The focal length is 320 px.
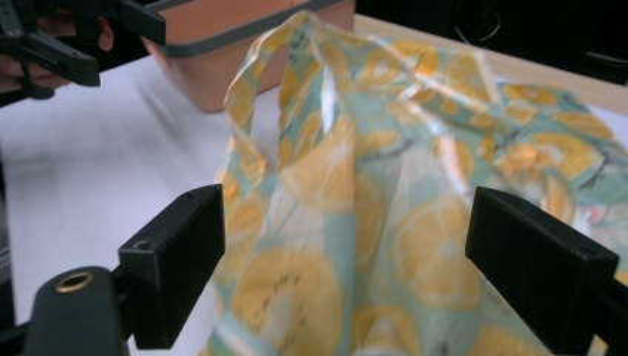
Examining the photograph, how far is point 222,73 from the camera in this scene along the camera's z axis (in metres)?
0.370

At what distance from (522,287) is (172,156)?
0.328 meters

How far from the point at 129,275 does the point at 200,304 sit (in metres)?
0.167

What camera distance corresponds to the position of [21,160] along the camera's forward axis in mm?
366

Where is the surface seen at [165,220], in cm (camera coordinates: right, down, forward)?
(-3.4, 1.0, 7.5)

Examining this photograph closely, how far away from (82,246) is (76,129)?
205mm

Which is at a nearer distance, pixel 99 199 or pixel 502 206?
pixel 502 206

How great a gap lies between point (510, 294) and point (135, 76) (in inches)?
21.41

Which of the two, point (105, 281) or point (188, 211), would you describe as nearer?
point (105, 281)

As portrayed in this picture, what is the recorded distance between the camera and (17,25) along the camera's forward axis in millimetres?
220

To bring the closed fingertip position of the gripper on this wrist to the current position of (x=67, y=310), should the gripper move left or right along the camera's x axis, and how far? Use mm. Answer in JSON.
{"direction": "left", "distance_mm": 49}

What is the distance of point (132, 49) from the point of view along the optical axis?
526mm

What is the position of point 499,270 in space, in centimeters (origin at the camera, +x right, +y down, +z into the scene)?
(5.1, 2.5, 8.7)

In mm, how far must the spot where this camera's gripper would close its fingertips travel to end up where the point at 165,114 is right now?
352

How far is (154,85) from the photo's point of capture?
0.455 m

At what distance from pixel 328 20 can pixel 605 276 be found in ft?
1.401

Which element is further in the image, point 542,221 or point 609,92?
point 609,92

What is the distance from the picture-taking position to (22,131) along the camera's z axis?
41.1cm

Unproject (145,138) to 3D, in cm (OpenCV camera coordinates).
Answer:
(-19.1, -4.4, 36.5)

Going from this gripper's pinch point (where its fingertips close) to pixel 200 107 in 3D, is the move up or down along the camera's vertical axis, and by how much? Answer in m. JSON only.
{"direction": "up", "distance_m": 0.091}

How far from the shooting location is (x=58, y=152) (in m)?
0.368

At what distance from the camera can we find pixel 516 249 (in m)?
0.080

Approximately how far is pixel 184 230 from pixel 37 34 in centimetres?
24.7

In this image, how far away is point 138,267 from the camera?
62 millimetres

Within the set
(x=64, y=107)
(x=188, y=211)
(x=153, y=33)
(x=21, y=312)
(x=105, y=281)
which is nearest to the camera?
(x=105, y=281)

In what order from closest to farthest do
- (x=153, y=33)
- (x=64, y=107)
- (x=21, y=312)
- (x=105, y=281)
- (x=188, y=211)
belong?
(x=105, y=281), (x=188, y=211), (x=21, y=312), (x=153, y=33), (x=64, y=107)

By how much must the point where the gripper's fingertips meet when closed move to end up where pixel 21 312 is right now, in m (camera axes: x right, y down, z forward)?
(-0.217, 0.089, 0.117)
